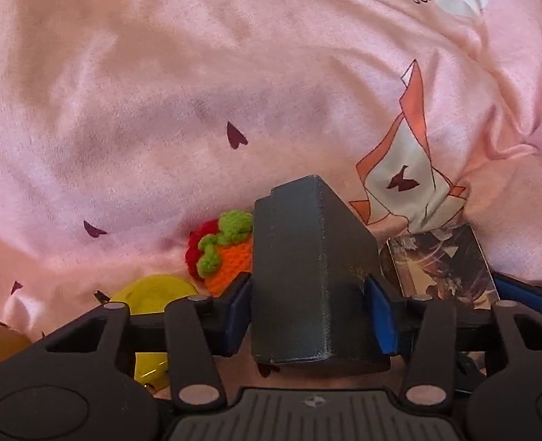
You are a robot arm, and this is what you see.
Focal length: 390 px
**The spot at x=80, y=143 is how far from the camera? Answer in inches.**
7.0 inches

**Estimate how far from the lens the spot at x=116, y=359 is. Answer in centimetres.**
7.2 centimetres

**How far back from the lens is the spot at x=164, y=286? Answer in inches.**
7.6 inches

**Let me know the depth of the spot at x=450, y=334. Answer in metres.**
0.080 metres

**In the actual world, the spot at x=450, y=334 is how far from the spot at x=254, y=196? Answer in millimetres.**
139 millimetres

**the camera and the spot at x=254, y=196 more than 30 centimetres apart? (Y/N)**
N

